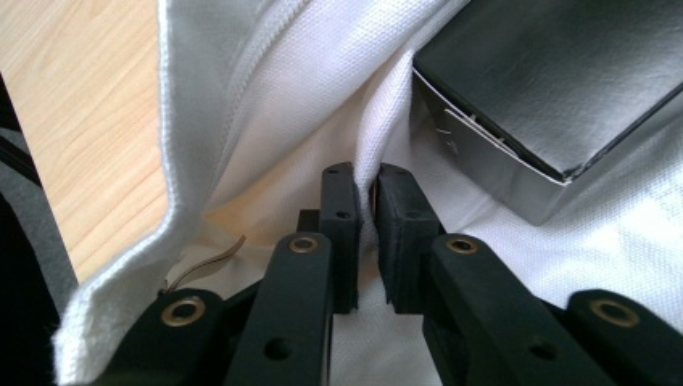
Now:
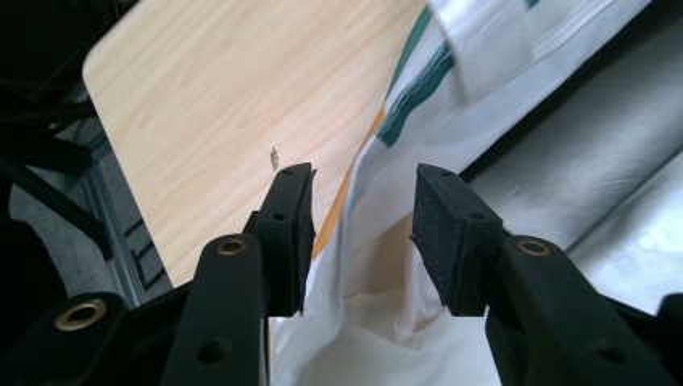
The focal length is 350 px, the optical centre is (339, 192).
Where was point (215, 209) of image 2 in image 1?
[124, 175]
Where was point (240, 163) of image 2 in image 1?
[156, 116]
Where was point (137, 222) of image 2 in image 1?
hidden
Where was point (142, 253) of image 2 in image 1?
hidden
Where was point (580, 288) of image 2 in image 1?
on the gripper
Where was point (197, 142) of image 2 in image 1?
[106, 88]
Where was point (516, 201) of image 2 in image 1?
hidden
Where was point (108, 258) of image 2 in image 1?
hidden
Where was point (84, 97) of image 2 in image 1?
hidden
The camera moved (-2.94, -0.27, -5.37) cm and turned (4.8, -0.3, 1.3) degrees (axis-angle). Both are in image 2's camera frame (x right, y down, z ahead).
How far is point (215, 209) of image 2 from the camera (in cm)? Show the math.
Match in image 1: (124, 175)
Lens distortion: small
Corrected for the turn = (124, 175) rotated by (-4.8, 0.3, -1.3) degrees = (127, 209)
Disparity in x = 127 − 215 = -88 px
Pixels from centre = 127 − 339 = -212 px
Depth = (focal length × move right − pixels from centre × move ahead) / disparity = (350 × (-2.94) − (-212) × (-5.37)) / (-88) = (-1029 − 1138.44) / (-88) = -2167.44 / (-88) = 24.6 cm
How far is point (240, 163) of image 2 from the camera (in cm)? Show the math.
Match in image 1: (156, 116)
Lens distortion: small
Corrected for the turn = (156, 116) rotated by (-4.8, 0.3, -1.3) degrees = (160, 150)
Disparity in x = 160 − 240 = -80 px
Pixels from centre = 160 − 339 = -179 px
Depth = (focal length × move right − pixels from centre × move ahead) / disparity = (350 × (-2.94) − (-179) × (-5.37)) / (-80) = (-1029 − 961.23) / (-80) = -1990.23 / (-80) = 24.9 cm
